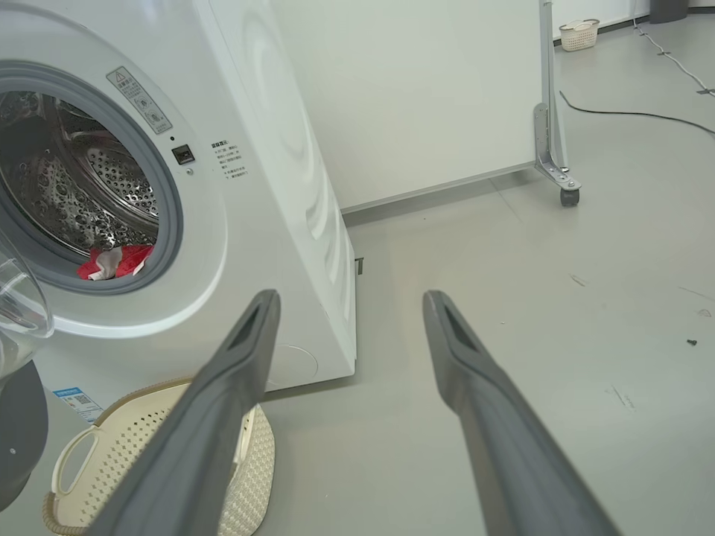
Operator: Can you measure the surface at <7, 202> to the surface at <515, 286> in cm? Just the number.
Robot: 91.4
Operator: Can you measure the surface at <427, 251> to the surface at <51, 84> in cm? Just the number.
Robot: 81.1
Operator: Can you measure the surface at <706, 97> to the surface at <445, 133> in cm? Just the number.
Robot: 103.7
Operator: what depth is the surface at <51, 84> at
Give it in cm. Just the number.
Robot: 40.8
Operator: How much distance separates the camera from the surface at <427, 251> in cm? Just the number.
Robot: 99.3
Operator: Give the depth of the surface at <7, 202> relative to the camera. Give it in cm. Just the number.
Robot: 51.9
Operator: depth check: the surface at <515, 286> vs the surface at <706, 97>, which is farther
Robot: surface at <706, 97>
Operator: Does the surface at <606, 452> appear closer to the camera than the surface at <445, 133> in this picture?
Robot: Yep
